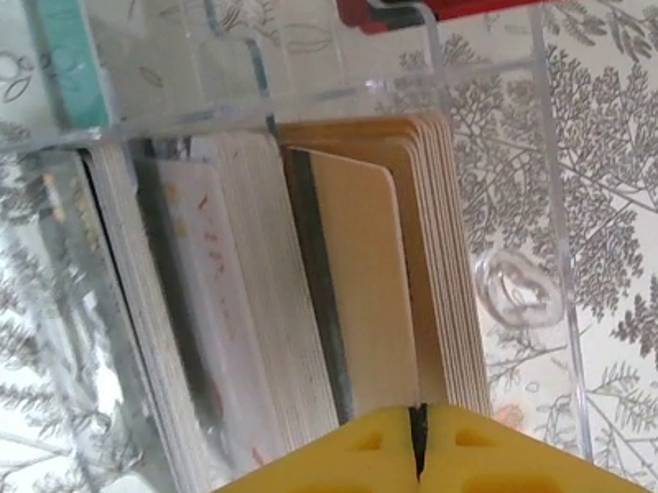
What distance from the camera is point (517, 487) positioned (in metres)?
0.071

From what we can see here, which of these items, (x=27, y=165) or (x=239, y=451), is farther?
(x=27, y=165)

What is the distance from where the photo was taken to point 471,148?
0.735ft

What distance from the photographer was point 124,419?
0.649 feet

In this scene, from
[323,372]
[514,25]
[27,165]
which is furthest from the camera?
[514,25]

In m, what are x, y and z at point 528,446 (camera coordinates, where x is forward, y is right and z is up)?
(0.076, 0.024, -0.024)

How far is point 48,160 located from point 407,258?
0.378 ft

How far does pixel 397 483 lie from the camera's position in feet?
0.230

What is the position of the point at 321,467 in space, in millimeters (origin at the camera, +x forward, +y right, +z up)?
(75, -1, -25)

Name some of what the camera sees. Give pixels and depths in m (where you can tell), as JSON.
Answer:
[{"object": "clear tray", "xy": [512, 198]}, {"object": "tan credit card", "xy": [357, 278], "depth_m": 0.115}]

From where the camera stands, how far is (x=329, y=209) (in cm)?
11.6

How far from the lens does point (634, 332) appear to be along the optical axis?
27.1 centimetres

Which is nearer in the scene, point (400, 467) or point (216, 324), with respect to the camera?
point (400, 467)

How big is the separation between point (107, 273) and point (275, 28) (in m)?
0.085

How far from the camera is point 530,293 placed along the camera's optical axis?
0.246 m

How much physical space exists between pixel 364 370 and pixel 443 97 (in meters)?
0.125

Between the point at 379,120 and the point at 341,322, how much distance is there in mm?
40

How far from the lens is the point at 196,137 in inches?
4.81
